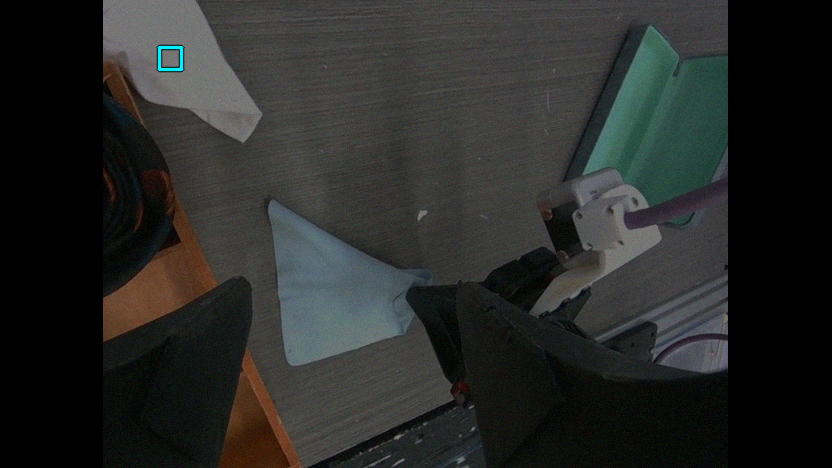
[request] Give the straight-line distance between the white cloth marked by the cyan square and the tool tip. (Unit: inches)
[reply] 6.4 inches.
